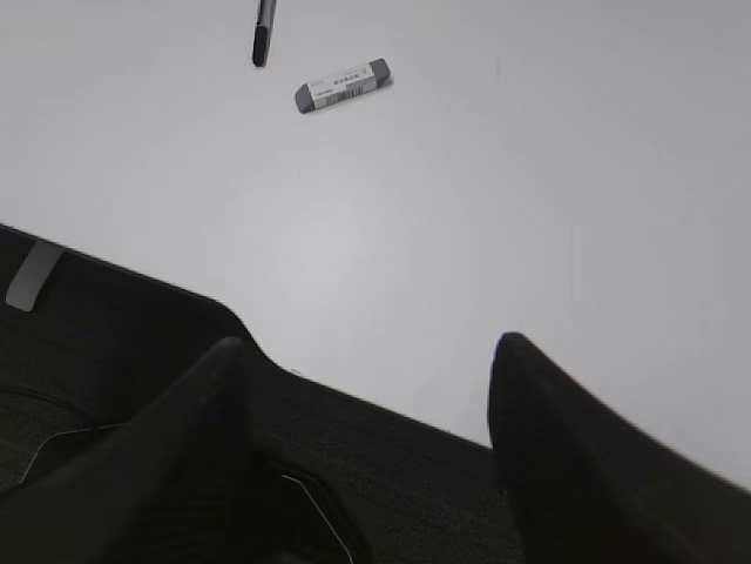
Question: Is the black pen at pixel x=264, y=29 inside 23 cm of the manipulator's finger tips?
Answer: No

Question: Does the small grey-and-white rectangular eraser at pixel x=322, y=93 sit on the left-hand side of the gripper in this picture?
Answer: Yes

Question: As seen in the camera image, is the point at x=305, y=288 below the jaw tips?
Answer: No

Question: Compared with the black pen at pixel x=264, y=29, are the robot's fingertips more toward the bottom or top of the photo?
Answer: Bottom

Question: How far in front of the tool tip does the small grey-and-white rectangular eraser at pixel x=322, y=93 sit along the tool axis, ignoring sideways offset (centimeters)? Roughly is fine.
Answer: Approx. 29 cm

